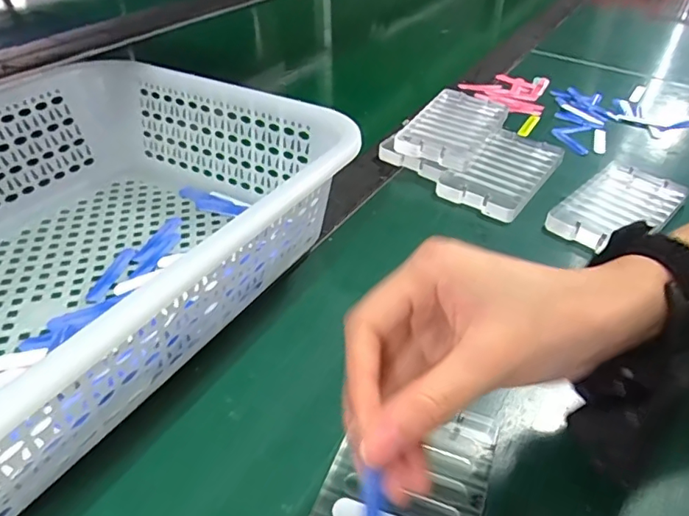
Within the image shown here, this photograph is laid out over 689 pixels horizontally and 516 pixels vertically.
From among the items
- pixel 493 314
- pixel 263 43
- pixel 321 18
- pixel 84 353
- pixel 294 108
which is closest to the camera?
pixel 493 314

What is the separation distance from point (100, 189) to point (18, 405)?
0.912 feet

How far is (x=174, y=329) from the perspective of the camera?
0.257 meters

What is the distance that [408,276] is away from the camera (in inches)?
7.40

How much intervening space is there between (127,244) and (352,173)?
0.596 ft

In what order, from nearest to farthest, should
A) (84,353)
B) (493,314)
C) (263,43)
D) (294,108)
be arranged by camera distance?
(493,314), (84,353), (294,108), (263,43)

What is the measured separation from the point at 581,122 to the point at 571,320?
0.395m

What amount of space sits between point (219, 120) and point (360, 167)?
0.401 ft

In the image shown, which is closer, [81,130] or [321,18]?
[81,130]

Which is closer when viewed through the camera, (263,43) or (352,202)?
(352,202)

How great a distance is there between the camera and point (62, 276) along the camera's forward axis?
1.158ft

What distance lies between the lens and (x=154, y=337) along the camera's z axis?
24.6 cm

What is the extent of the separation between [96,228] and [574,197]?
0.360 meters

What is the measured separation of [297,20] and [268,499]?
1818mm

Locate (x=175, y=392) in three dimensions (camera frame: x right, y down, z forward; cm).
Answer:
(-8.6, 6.9, 28.1)

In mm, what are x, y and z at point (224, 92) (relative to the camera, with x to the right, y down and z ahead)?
(-85, -118, 386)

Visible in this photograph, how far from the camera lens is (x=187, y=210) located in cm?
41.0

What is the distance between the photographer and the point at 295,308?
32.6cm

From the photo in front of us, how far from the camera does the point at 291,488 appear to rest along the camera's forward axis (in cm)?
24.2

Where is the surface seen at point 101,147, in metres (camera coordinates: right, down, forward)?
(-0.196, -0.090, 0.447)

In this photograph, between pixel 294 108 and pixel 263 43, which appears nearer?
pixel 294 108

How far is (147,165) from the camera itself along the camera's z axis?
454mm

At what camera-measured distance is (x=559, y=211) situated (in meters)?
0.387
